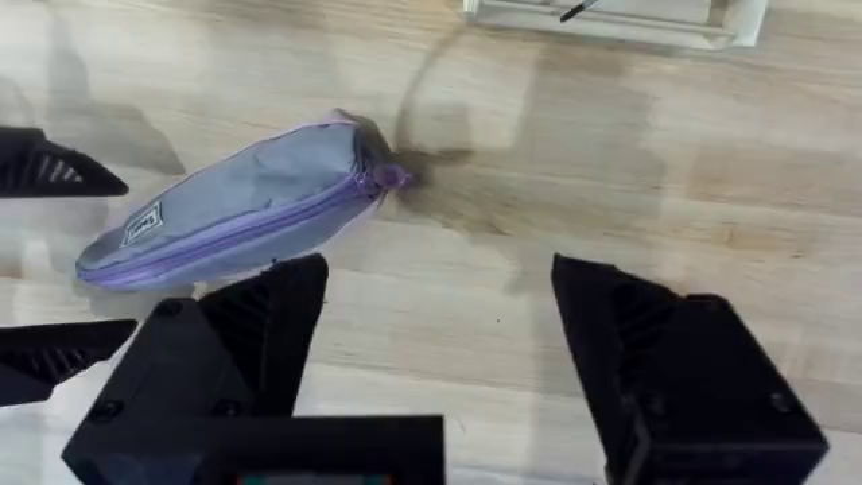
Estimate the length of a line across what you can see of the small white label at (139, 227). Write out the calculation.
True span ≈ 3.4 cm
Endpoints: (122, 240), (161, 212)
Span in pixels = √((161 - 122)² + (240 - 212)²) = 48 px
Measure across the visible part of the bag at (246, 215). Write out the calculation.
True span ≈ 22.0 cm
Endpoints: (104, 286), (385, 146)
Span in pixels = √((385 - 104)² + (286 - 146)²) = 314 px
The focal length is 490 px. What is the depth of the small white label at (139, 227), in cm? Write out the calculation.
Depth = focal length · true span / span in pixels = 490 · 3.4 / 48 = 34.7 cm
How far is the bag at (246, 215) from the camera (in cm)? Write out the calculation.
Depth = focal length · true span / span in pixels = 490 · 22.0 / 314 = 34.3 cm
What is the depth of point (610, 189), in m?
0.38
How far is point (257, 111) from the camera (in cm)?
37.8
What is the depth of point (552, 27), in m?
0.34
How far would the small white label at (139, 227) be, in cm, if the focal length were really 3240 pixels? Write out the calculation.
Depth = focal length · true span / span in pixels = 3240 · 3.4 / 48 = 229.5 cm
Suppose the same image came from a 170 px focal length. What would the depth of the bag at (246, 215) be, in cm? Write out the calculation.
Depth = focal length · true span / span in pixels = 170 · 22.0 / 314 = 11.9 cm
